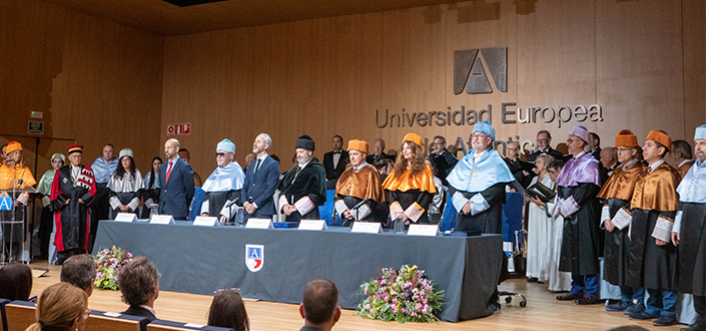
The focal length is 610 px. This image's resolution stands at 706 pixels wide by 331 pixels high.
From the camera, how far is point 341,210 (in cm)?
630

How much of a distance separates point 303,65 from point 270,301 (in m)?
7.52

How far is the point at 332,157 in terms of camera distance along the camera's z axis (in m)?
10.8

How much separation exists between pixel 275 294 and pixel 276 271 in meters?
0.21

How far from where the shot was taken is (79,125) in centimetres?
1204

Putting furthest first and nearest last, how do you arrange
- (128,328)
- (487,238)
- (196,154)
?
1. (196,154)
2. (487,238)
3. (128,328)

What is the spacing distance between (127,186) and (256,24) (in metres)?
5.00

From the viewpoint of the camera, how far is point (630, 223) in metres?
5.28

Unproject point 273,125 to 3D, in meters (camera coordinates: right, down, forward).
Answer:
(-1.63, -0.81, 12.51)

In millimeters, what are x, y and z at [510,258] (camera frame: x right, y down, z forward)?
(2095, 1235, 8102)

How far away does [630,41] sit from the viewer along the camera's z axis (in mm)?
9422

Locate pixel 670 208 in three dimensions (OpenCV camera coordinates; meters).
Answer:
(2.54, 0.34, 4.86)

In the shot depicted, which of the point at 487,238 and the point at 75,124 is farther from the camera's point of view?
the point at 75,124

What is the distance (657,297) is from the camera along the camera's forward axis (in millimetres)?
5180

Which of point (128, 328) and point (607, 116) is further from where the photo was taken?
point (607, 116)

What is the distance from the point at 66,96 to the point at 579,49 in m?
9.46

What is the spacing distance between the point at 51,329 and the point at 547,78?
9.17 meters

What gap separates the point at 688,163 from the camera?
5.37m

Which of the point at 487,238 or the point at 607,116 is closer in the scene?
the point at 487,238

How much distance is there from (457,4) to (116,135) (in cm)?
743

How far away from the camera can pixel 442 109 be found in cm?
1075

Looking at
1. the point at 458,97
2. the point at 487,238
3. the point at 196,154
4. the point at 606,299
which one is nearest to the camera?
the point at 487,238

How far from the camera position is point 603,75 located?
378 inches
